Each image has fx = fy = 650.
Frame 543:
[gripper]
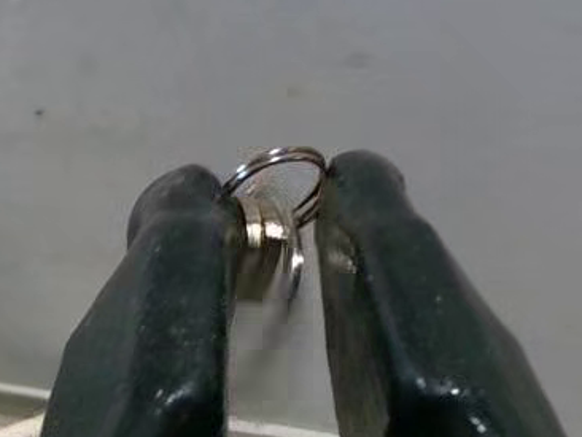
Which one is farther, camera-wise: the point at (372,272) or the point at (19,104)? The point at (19,104), I'd say.
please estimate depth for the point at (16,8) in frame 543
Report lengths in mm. The point at (16,8) in frame 543 sits about 666 mm away.
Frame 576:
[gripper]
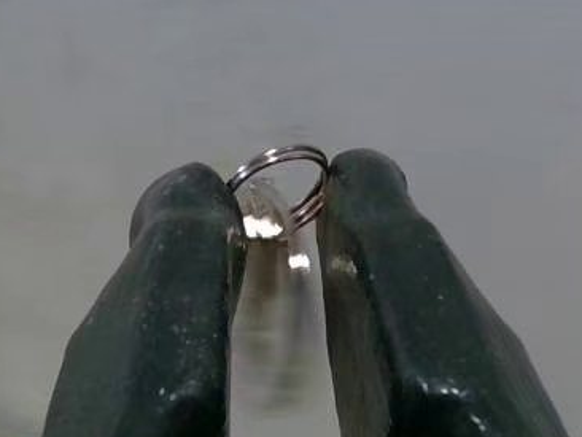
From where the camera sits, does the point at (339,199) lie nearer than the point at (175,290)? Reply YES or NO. NO
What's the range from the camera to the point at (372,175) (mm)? Approximately 94 mm.
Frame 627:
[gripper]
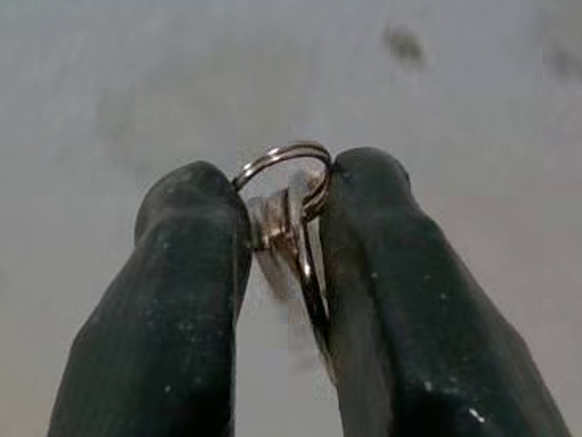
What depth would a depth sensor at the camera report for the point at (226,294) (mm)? Roughly 69 mm from the viewpoint.
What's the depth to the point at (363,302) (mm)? 73 mm.
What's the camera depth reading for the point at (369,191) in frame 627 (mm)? It's about 88 mm away.
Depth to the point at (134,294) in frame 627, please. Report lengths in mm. It's roughly 66 mm from the lens.
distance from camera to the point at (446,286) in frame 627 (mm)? Looks like 69 mm.
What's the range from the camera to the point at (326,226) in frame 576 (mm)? Maybe 94 mm.
